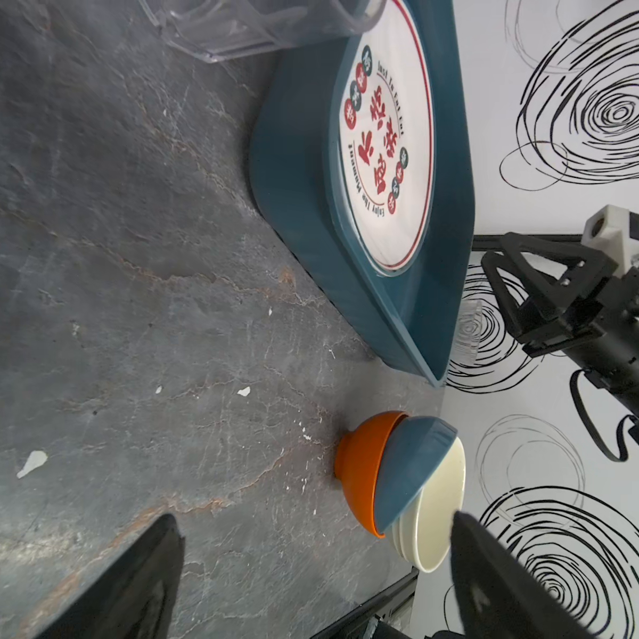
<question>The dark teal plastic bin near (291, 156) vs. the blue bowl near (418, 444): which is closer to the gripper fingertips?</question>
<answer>dark teal plastic bin</answer>
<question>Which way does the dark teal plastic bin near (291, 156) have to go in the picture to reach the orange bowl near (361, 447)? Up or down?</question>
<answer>down</answer>
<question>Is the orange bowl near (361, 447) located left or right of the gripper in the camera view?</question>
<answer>right</answer>
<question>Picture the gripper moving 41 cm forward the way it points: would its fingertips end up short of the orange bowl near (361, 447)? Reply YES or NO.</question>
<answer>NO.</answer>
